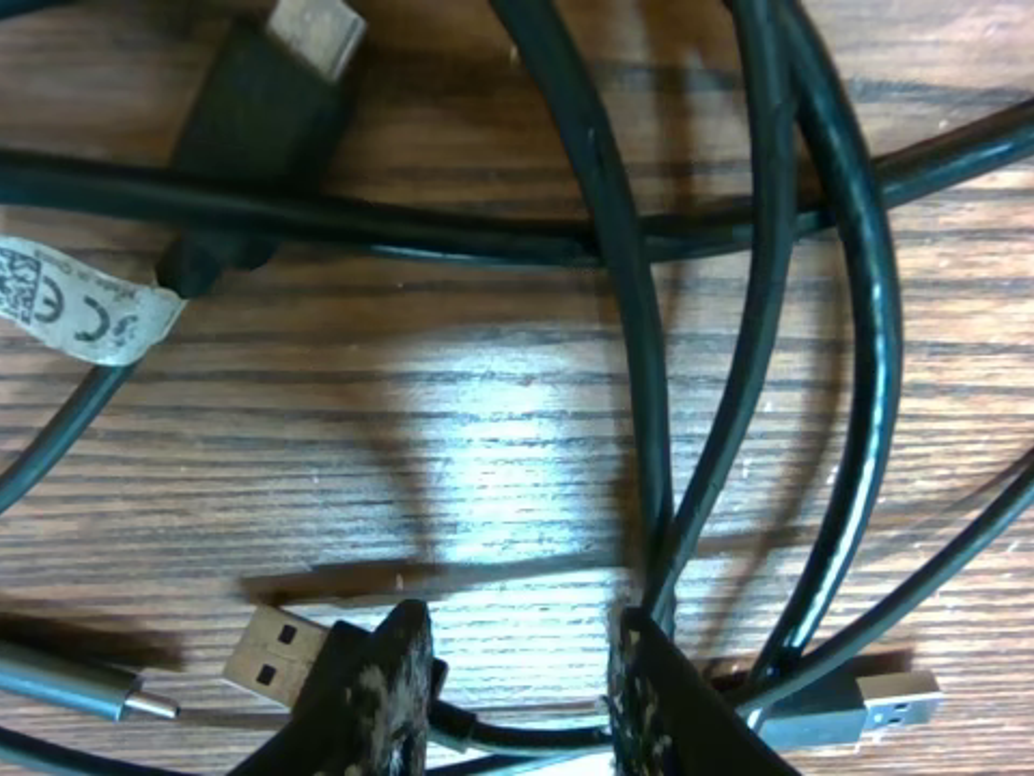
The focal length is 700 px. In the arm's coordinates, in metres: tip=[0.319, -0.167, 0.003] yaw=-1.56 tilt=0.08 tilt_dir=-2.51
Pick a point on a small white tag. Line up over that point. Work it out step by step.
Small white tag: at (98, 315)
Where the gripper would land: (517, 572)
Error right in the image: about -0.042 m
Error up in the image: about 0.048 m
Image right, in the arm's axes = (cos(yaw), sin(yaw)) = (cos(-1.56), sin(-1.56)) = (0.011, -1.000)
Image up, in the arm's axes = (-sin(yaw), cos(yaw)) = (1.000, 0.011)
Move = error right * image right + error up * image up = -0.042 * (0.011, -1.000) + 0.048 * (1.000, 0.011) = (0.048, 0.043) m
Goal = tip + move = (0.319, -0.167) + (0.048, 0.043) = (0.367, -0.124) m
Length of the move = sqrt(0.048^2 + 0.043^2) = 0.064 m
Already lined up (within 0.02 m)? 0.064 >= 0.02, so no
